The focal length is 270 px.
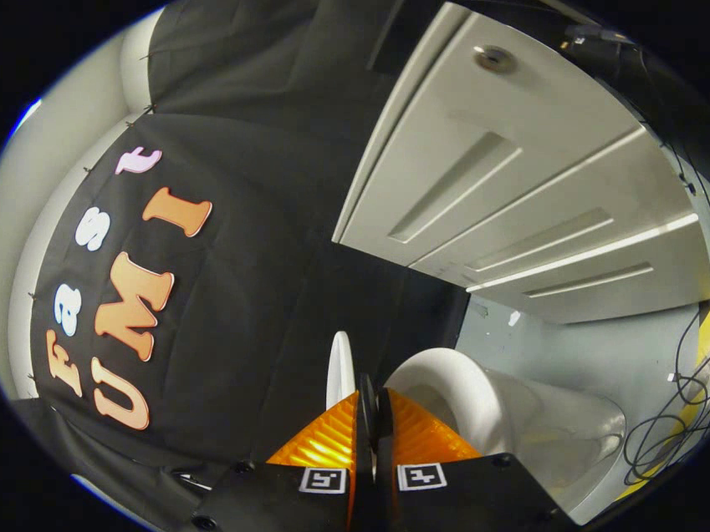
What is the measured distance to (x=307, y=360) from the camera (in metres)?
0.925

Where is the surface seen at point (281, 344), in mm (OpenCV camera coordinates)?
(-264, 314, 908)

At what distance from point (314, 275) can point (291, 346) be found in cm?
30.4

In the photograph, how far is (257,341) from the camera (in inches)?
34.88

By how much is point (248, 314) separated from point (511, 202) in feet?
2.954

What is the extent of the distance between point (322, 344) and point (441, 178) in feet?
2.896

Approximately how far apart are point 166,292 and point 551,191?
1.082 m

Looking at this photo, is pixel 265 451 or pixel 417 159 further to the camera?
pixel 265 451

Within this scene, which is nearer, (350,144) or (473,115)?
(473,115)

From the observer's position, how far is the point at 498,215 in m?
0.203

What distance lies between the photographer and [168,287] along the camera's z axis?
32.79 inches

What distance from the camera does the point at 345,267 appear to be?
40.04 inches

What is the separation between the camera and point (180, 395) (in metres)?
0.770

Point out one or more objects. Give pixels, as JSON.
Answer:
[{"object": "white glossy seat ring", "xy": [465, 393]}, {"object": "thin white plastic toilet lid", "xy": [339, 371]}]

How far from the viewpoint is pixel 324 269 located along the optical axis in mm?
994

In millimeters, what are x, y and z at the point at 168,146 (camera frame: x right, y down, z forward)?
(-858, -641, 919)

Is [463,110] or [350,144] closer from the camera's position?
[463,110]

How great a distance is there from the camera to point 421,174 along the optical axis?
0.624ft
